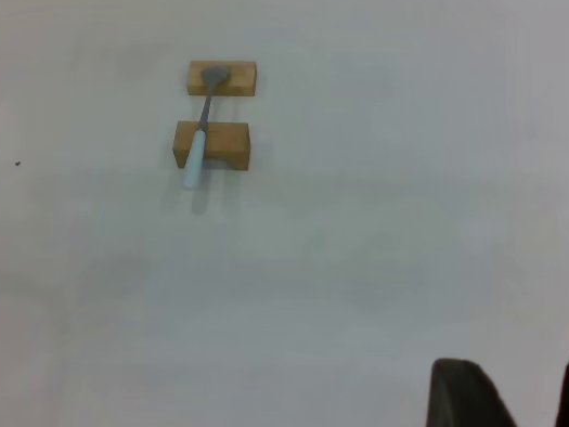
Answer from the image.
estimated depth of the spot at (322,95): 59 cm
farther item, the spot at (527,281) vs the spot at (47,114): the spot at (47,114)
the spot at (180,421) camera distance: 45 cm
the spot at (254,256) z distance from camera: 52 cm
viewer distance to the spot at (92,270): 51 cm
